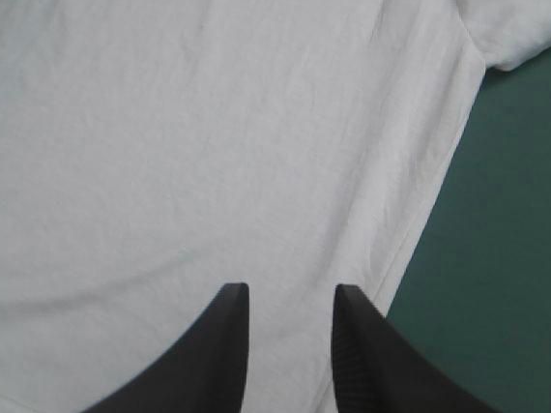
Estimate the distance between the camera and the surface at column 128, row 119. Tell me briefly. Somewhere near 33.9 cm.
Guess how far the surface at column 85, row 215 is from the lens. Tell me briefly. Estimated at 31.9 cm.
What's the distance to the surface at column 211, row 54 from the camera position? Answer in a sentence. It's about 34.9 cm away.
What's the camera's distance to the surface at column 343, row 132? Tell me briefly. Looks like 31.5 cm.
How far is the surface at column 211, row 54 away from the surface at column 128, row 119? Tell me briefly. Around 7.6 cm, point to point.
